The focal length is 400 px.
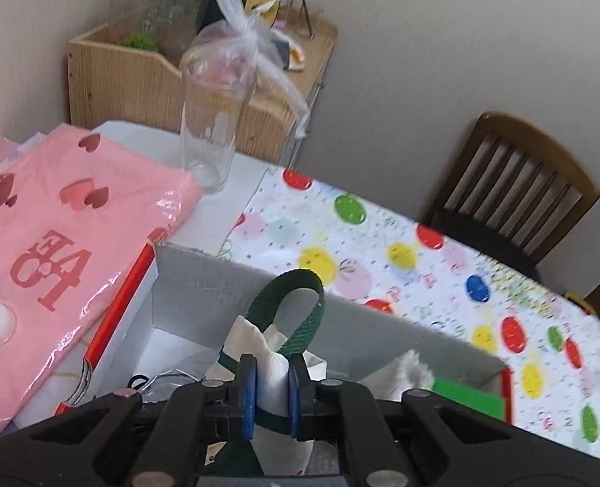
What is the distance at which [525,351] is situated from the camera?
412 millimetres

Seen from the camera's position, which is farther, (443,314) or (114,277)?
(443,314)

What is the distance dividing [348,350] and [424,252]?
0.234 m

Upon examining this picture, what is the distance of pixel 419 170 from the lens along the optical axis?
3.720 feet

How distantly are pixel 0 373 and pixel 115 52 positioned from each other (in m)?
0.402

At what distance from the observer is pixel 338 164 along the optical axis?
1182 mm

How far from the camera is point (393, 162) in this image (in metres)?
1.134

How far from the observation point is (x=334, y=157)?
3.828ft

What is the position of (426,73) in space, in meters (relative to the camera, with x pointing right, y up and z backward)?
(0.330, 0.439, -0.931)

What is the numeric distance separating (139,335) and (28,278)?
0.415 ft

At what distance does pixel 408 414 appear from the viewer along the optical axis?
0.086 metres

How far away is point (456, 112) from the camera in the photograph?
0.982m

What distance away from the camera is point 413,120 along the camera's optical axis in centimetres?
103.2

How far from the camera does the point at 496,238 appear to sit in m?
1.114

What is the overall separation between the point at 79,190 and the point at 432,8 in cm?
87.7

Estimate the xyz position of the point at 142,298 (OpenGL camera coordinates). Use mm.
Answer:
(-98, -34, -235)

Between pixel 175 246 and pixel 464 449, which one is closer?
pixel 464 449

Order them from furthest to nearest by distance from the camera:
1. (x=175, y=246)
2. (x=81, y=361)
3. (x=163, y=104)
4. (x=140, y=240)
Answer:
1. (x=163, y=104)
2. (x=140, y=240)
3. (x=81, y=361)
4. (x=175, y=246)

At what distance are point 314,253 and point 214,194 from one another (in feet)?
0.420

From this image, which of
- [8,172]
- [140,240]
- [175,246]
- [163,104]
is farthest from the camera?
[163,104]

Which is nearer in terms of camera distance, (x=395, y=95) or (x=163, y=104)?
(x=163, y=104)

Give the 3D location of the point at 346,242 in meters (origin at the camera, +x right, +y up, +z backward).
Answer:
(0.051, 0.001, -0.442)

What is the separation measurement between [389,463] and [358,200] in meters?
0.454
